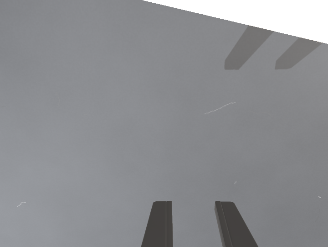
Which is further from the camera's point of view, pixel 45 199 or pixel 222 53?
pixel 45 199

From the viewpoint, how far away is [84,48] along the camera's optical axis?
0.400 ft

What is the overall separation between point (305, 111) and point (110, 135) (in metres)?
0.097

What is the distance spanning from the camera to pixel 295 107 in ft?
0.444

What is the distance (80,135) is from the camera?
5.57 inches

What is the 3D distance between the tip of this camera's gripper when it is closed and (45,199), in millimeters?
100

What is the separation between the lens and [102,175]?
0.502 ft

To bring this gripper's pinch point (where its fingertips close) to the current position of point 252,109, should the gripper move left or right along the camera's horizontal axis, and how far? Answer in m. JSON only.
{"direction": "right", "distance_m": 0.032}

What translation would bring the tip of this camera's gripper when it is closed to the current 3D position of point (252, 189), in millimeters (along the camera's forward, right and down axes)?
(58, 39, 8)

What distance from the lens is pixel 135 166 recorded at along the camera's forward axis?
0.151 metres

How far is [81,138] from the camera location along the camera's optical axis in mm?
142

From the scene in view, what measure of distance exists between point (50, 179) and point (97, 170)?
0.088 feet

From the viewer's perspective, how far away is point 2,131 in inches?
5.52

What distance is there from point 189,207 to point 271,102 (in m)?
0.075

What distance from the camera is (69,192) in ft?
0.519

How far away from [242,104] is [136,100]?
0.166ft

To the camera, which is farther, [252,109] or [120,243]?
[120,243]

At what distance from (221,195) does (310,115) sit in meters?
0.063

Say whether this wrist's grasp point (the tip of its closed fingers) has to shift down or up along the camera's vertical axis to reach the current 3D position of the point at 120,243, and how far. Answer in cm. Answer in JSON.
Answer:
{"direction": "down", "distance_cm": 4.7}

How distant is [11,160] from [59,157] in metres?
0.026

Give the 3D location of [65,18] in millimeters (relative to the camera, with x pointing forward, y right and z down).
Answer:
(116, -41, -43)

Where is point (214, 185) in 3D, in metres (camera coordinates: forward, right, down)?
(0.157, 0.028, 0.035)

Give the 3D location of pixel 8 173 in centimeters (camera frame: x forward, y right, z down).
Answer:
(15.2, -8.4, 2.7)

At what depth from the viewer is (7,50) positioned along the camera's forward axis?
4.80 inches
